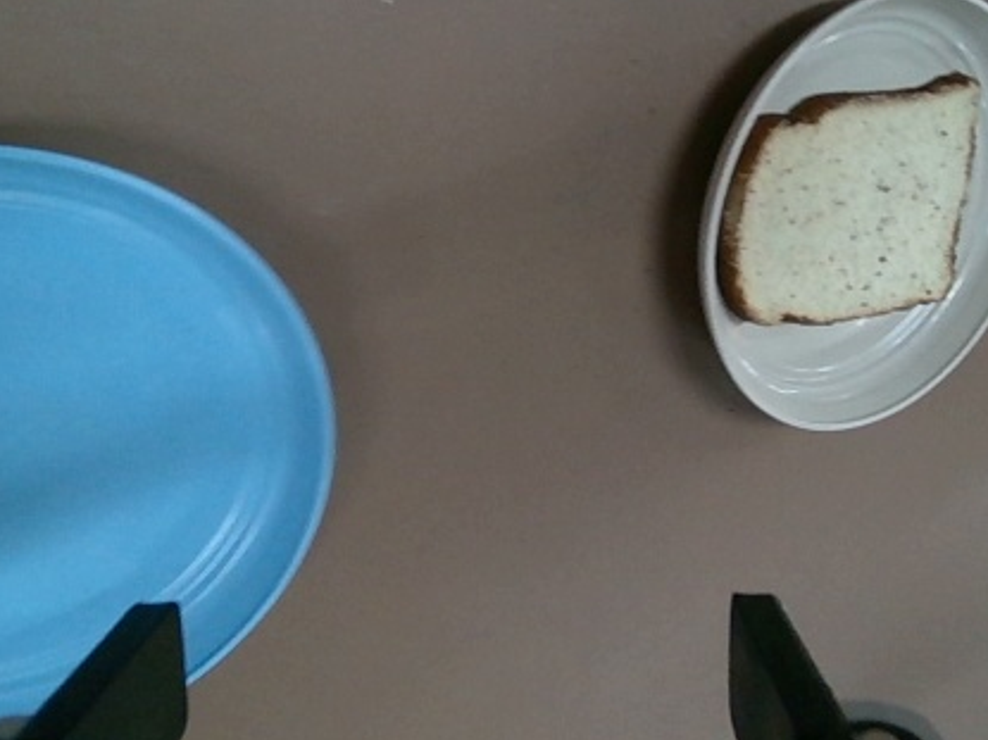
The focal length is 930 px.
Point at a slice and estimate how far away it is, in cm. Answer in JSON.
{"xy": [851, 186], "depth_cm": 39.2}
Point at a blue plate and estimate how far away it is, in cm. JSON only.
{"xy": [46, 412], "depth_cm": 28.2}
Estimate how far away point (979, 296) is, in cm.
44.9
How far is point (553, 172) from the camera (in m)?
0.346
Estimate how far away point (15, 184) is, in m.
0.252
